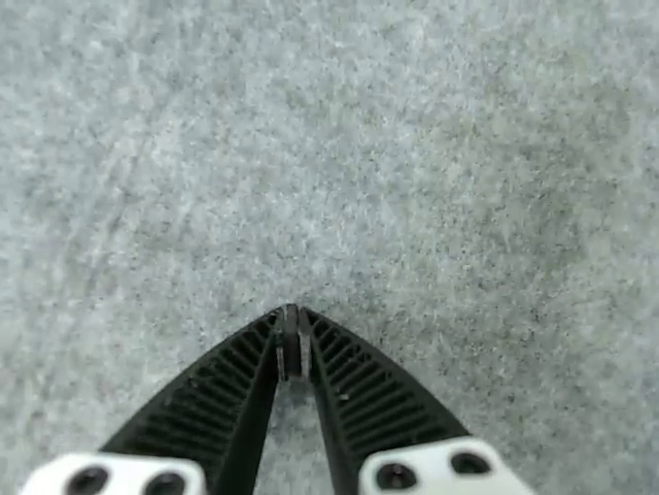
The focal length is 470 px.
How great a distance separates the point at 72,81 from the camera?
0.412 ft

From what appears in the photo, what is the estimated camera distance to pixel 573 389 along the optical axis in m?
0.13

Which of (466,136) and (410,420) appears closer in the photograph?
(410,420)

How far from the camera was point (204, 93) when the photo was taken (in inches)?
5.00

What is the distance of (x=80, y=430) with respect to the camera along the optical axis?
0.407 feet

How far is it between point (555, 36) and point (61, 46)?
13.7cm

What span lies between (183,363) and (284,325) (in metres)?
0.03

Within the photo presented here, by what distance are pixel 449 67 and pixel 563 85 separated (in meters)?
0.03

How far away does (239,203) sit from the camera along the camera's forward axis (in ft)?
0.42

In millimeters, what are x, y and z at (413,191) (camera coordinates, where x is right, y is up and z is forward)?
(26, 14, 130)

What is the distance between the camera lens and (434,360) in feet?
0.43

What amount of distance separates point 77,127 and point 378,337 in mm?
99

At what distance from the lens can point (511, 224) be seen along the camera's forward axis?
0.433 ft

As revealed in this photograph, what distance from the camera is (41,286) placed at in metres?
0.12

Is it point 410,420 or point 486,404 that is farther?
point 486,404

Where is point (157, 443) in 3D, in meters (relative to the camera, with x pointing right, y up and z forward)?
(-0.028, -0.034, 0.081)

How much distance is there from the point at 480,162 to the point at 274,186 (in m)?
0.06

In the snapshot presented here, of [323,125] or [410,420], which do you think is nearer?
[410,420]

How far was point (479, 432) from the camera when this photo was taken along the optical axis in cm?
13.1

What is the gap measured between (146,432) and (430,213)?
0.09 meters

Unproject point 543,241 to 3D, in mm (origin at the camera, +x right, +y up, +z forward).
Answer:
(63, 0, 132)
